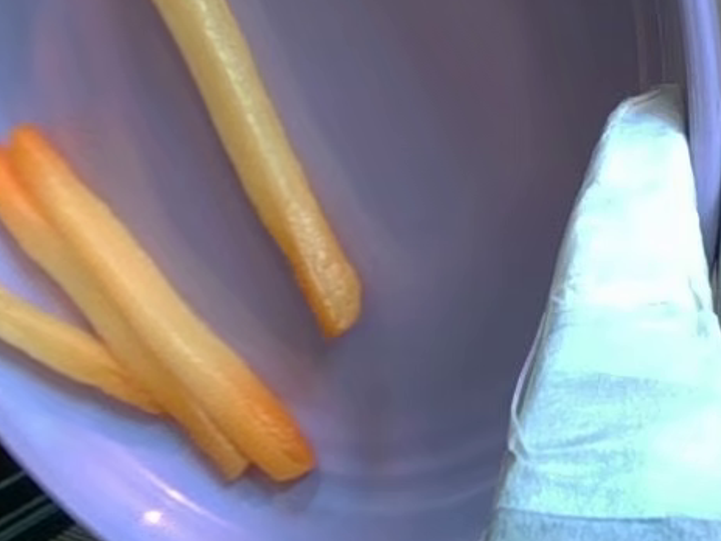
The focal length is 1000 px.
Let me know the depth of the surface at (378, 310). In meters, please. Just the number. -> 0.186
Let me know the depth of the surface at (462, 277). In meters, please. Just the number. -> 0.172
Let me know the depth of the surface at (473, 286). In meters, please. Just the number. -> 0.170
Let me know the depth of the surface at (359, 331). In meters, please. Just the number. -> 0.189
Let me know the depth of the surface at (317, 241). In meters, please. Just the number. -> 0.186
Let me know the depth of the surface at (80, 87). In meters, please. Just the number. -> 0.214
